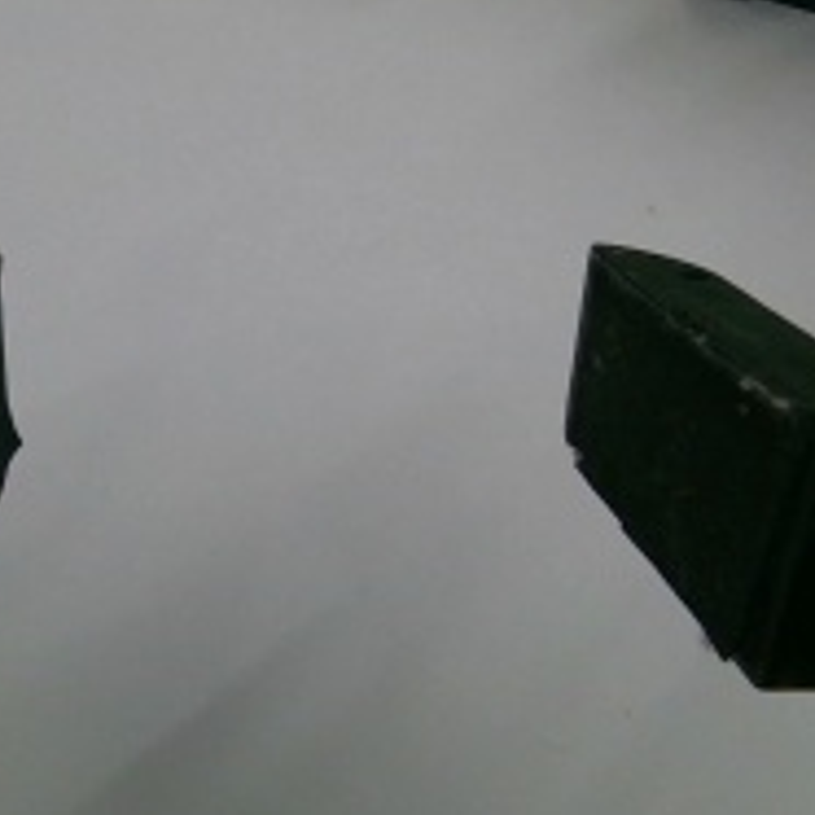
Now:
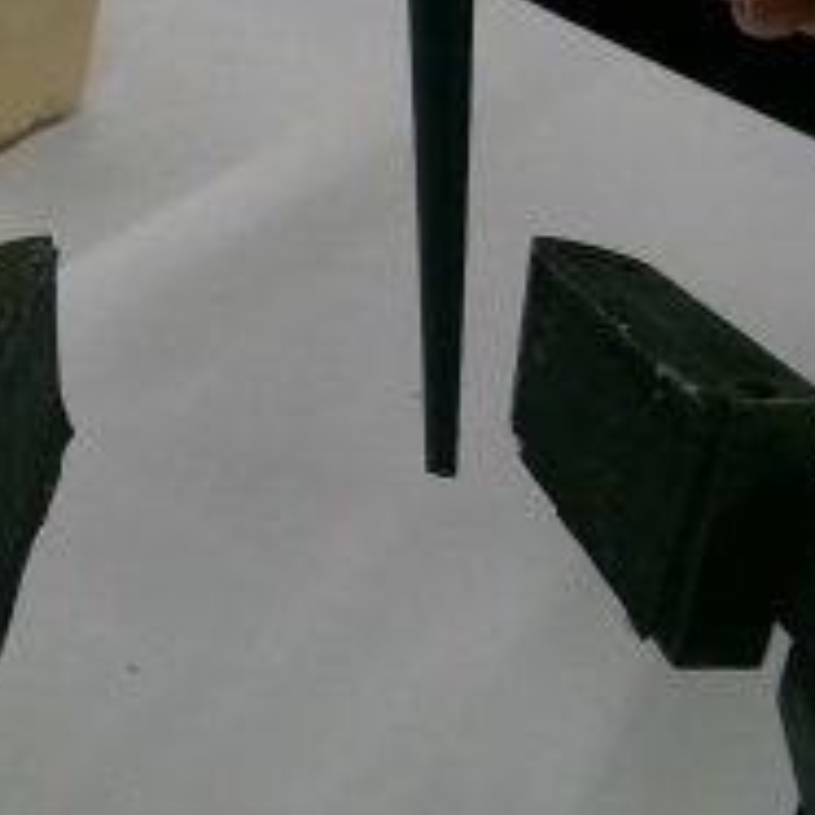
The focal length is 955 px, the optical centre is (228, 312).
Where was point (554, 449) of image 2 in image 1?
on the gripper
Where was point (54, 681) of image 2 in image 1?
[581, 208]
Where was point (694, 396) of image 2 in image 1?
on the gripper
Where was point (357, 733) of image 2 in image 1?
out of view
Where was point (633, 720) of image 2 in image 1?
out of view
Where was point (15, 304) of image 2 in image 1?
on the gripper
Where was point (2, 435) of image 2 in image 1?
on the gripper
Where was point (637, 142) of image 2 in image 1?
out of view
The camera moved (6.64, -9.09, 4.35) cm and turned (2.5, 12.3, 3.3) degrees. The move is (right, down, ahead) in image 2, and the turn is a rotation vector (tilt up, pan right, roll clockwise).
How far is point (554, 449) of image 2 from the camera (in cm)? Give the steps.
Match in image 1: it moves with the camera, so can't triangulate
Estimated depth ≈ 10.5 cm
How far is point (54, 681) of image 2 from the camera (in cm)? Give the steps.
Match in image 1: (581, 208)
Lens distortion: small
Corrected for the turn = (581, 208) rotated by (-2.5, -12.3, -3.3) degrees = (356, 241)
Shift in y = 241 - 681 = -440 px
Pixels from centre = 241 - 312 = -71 px
Depth = (focal length · move down - pixels from centre · move ahead) / shift = (955 · (-9.09) - (-71) · 4.35) / (-440) = (-8680.95 - (-308.85)) / (-440) = -8372.1 / (-440) = 19.0 cm
